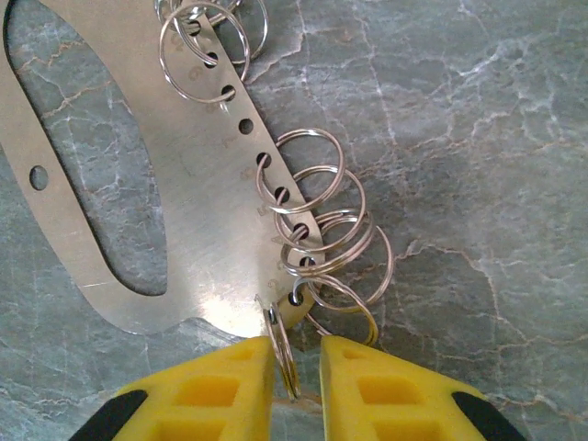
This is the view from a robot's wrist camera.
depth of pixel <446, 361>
The camera is 8.6 centimeters from pixel <446, 361>.

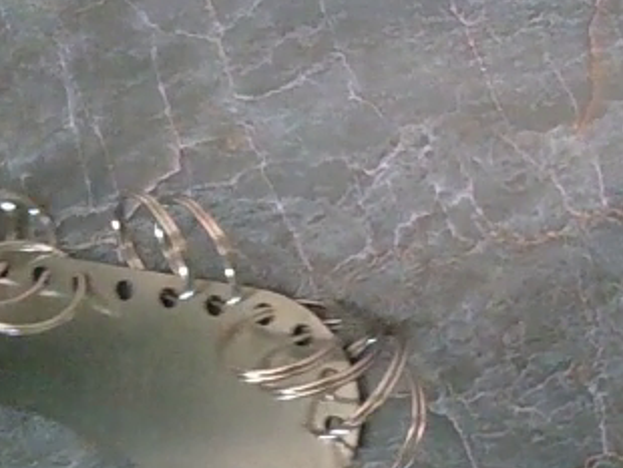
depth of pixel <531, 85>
The camera is 13.1 centimeters from pixel <531, 85>.

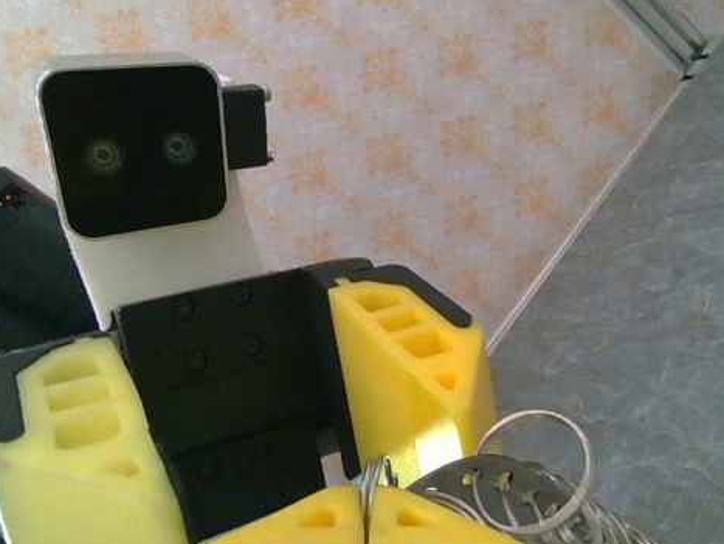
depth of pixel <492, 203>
The camera is 76.5 centimeters from pixel <492, 203>.

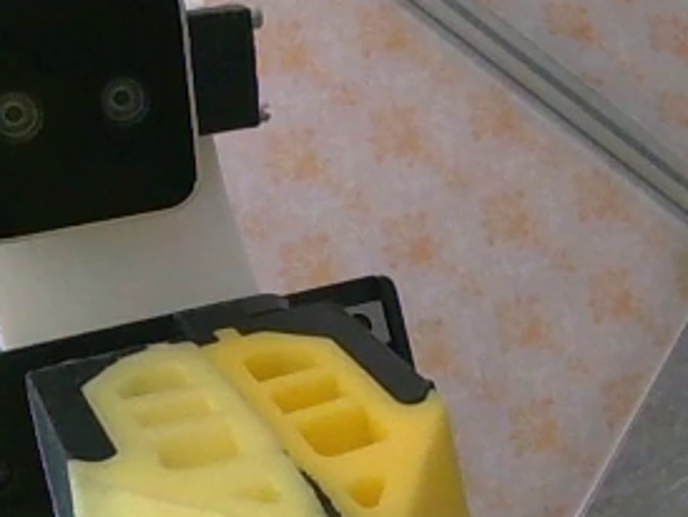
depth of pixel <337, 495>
The camera is 11.3 centimeters from pixel <337, 495>.

